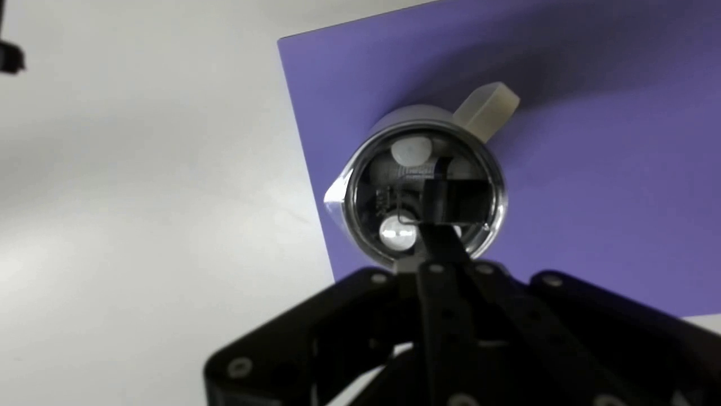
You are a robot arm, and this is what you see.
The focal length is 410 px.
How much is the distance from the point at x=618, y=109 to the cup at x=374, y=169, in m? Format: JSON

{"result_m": 0.185}

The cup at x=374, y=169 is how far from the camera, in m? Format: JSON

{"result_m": 0.220}

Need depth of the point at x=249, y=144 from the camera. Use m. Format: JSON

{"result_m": 0.318}

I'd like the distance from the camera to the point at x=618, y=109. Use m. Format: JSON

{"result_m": 0.282}

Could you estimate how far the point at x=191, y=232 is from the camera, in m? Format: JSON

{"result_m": 0.348}

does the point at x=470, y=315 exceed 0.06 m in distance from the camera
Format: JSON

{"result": true}

